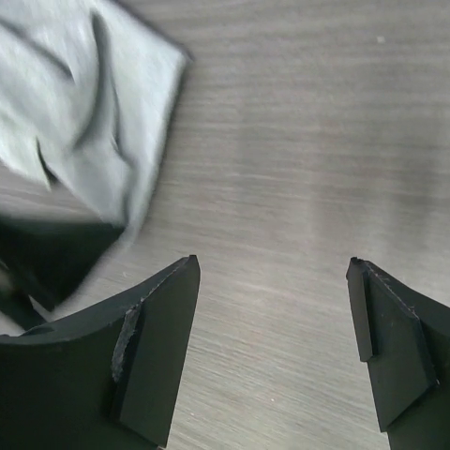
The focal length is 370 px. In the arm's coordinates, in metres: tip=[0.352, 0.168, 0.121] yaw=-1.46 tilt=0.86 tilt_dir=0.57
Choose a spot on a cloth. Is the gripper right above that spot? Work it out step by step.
Cloth: pixel (80, 80)
Going straight down, the gripper lands at: (348, 234)
Offset right in the picture ≈ -0.250 m
Offset up in the picture ≈ 0.123 m
Picture right, in the arm's axes = (cos(yaw), sin(yaw)) = (cos(-1.46), sin(-1.46)) = (0.111, -0.994)
Picture up, in the arm's axes = (-sin(yaw), cos(yaw)) = (0.994, 0.111)
Move = offset right × picture right + offset up × picture up = -0.250 × (0.111, -0.994) + 0.123 × (0.994, 0.111) = (0.095, 0.262) m
Target = tip + move = (0.352, 0.168) + (0.095, 0.262) = (0.447, 0.430) m
Length of the move = √(0.095² + 0.262²) = 0.279 m
Lined up (within 0.02 m)? 0.279 ≥ 0.02, so no
